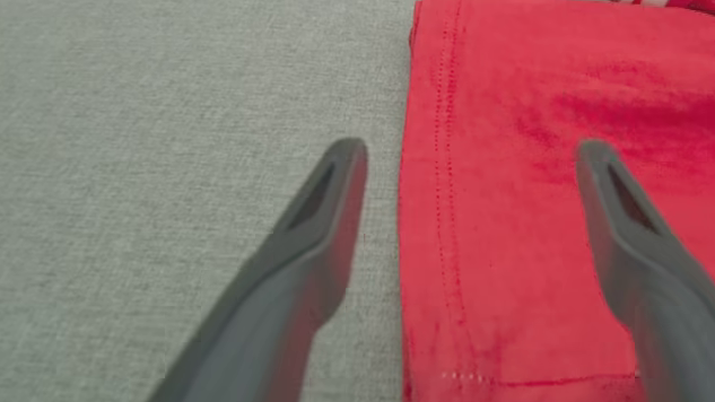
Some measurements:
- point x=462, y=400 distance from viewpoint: 14.4 centimetres.
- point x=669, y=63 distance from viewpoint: 19.2 centimetres.
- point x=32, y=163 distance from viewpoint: 22.9 centimetres.
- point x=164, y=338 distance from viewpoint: 17.5 centimetres.
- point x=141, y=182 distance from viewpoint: 21.6 centimetres.
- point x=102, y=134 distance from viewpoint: 23.5 centimetres.
